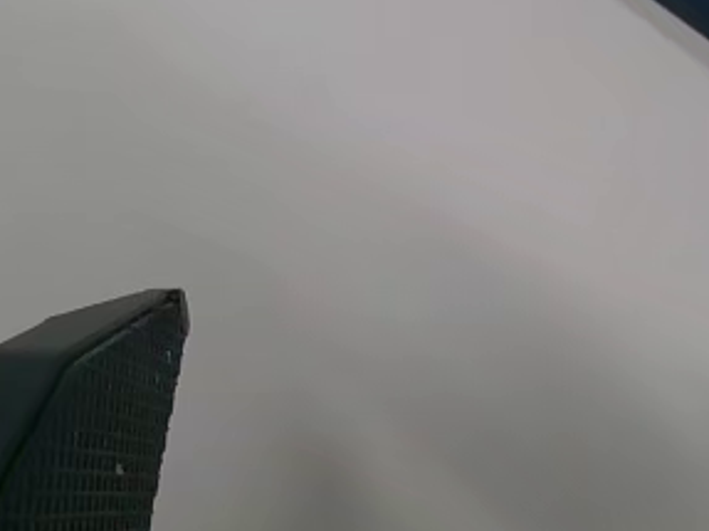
Question: Estimate the extra distance from the camera to the spot at pixel column 675, row 30 compared with the spot at pixel column 396, row 495. Answer in centimetres. Answer in a sentence.
Answer: Along the optical axis, the spot at pixel column 675, row 30 lies beyond the spot at pixel column 396, row 495 by 8.5 cm.

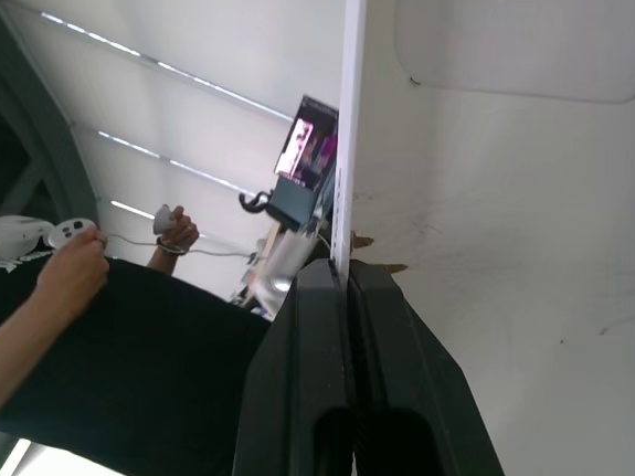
Question: Estimate the extra distance from the camera to the spot at pixel column 190, row 323 compared with the spot at pixel column 593, row 95. Answer in centimetres. Answer in a sentence.
Answer: Along the optical axis, the spot at pixel column 190, row 323 lies beyond the spot at pixel column 593, row 95 by 67.7 cm.

